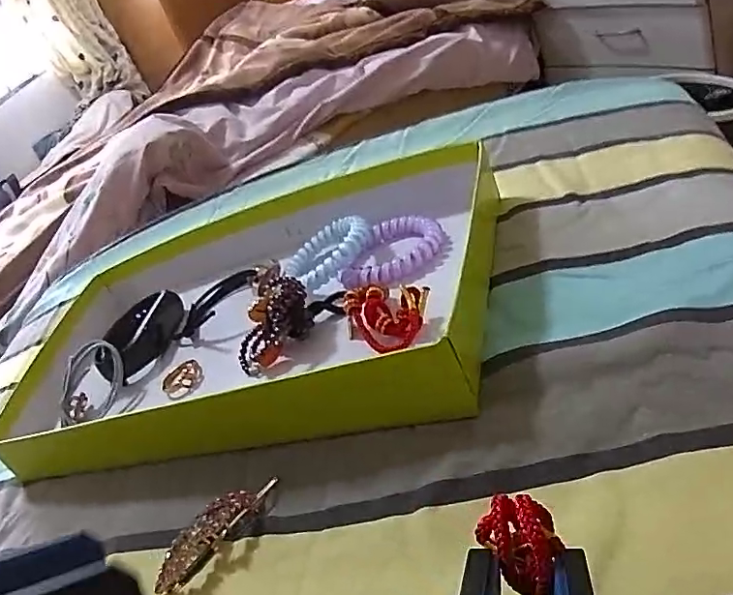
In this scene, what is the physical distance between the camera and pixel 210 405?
21.0 cm

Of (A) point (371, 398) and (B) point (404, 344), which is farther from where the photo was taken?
(B) point (404, 344)

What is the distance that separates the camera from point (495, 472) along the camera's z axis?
169 mm

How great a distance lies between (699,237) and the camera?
0.701ft

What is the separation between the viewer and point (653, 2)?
95.0cm

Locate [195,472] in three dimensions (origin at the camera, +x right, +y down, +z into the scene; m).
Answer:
(-0.073, 0.068, 0.232)

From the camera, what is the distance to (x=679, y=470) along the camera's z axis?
0.463 ft

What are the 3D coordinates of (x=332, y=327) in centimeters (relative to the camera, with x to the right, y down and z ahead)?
(-1.5, 1.3, 26.4)

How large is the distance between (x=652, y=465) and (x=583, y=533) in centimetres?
2.8

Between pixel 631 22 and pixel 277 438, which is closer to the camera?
pixel 277 438

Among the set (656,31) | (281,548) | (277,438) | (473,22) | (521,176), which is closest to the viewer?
(281,548)

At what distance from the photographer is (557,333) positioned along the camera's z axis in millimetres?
204

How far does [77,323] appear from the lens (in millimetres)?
375

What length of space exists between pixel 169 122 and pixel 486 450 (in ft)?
2.805

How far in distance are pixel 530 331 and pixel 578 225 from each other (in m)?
0.070

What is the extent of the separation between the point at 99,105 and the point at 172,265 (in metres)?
2.634

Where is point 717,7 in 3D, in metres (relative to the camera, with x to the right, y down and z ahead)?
(0.612, -0.604, 0.911)

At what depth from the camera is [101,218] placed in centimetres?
77.2

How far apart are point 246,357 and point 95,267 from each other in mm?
326

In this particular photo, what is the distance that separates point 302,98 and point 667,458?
955 millimetres

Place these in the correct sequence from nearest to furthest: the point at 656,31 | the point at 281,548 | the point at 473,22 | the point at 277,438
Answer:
the point at 281,548 → the point at 277,438 → the point at 656,31 → the point at 473,22

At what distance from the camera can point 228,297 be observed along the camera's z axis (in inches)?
13.18
